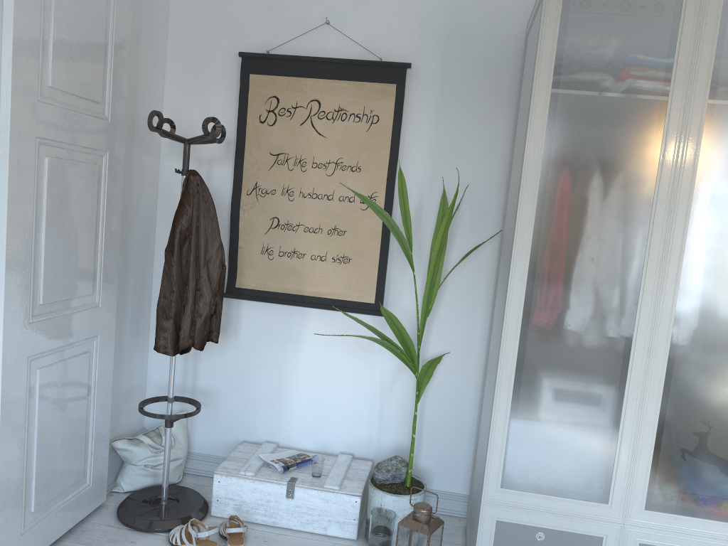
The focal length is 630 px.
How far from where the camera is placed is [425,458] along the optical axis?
9.75ft

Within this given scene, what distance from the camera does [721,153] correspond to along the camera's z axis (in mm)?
4230

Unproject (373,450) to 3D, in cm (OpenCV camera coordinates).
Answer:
(5, 79, 300)

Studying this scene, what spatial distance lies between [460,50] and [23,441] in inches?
90.5

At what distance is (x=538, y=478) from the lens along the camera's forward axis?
425 centimetres

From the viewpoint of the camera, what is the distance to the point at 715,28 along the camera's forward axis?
1938 millimetres

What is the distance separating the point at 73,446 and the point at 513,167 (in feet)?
6.64

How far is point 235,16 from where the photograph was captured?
2896mm

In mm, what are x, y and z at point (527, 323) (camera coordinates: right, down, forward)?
(1259, 298, 4866)

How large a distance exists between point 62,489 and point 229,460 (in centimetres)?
69

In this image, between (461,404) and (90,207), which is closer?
(90,207)

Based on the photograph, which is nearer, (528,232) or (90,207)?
(528,232)

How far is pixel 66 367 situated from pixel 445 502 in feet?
5.77

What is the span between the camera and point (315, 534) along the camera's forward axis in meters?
2.63

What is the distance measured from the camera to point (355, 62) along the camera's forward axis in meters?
2.80

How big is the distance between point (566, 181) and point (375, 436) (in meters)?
2.59

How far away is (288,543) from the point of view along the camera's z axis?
8.35ft

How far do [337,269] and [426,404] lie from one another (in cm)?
76

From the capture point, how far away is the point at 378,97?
281 cm

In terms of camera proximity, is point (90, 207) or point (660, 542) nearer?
point (660, 542)

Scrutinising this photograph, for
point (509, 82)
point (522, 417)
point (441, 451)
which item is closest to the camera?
point (509, 82)

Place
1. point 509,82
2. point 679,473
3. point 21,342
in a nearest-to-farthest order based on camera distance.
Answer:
point 21,342, point 509,82, point 679,473

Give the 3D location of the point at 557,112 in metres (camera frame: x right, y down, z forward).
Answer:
(1.50, -1.33, 4.89)
